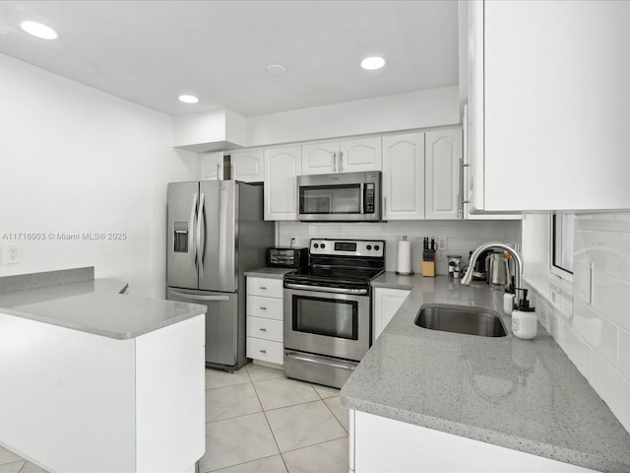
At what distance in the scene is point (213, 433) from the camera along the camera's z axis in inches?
85.7

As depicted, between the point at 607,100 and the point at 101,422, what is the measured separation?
6.57 feet

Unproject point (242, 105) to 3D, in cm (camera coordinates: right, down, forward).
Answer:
(-64, -116, 306)

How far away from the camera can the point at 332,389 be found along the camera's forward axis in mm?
2764

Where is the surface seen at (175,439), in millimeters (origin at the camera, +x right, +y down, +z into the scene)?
(-646, 943, 1601)

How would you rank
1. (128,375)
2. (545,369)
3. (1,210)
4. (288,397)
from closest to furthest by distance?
(545,369) < (128,375) < (1,210) < (288,397)

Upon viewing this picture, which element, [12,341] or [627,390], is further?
[12,341]

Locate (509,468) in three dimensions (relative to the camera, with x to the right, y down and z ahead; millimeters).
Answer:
(407, 486, 723)

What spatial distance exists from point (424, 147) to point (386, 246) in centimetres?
96

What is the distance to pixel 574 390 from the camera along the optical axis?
890 mm

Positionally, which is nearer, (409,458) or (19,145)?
(409,458)

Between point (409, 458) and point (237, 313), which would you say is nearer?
point (409, 458)

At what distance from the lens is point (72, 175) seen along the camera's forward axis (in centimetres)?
252

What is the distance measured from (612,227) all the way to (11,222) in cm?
294

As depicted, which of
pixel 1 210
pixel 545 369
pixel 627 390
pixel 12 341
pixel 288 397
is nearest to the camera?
pixel 627 390

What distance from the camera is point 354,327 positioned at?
8.87ft

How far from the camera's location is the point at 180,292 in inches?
126

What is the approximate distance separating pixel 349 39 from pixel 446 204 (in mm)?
1448

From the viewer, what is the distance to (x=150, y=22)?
1813 millimetres

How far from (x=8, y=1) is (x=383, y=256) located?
2.91 metres

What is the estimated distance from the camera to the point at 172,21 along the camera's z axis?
1807mm

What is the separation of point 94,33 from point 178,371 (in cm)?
188

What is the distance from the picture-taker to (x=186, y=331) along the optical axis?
65.7 inches
